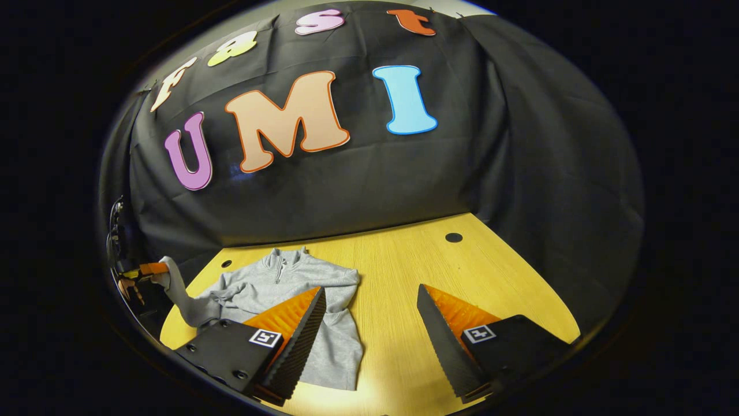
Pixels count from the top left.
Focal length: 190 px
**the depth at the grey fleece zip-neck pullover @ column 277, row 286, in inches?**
16.8 inches.

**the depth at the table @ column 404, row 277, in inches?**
17.0 inches.

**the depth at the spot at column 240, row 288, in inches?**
16.2 inches.

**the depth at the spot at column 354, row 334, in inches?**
11.1 inches.

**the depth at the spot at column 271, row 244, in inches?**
27.0 inches.

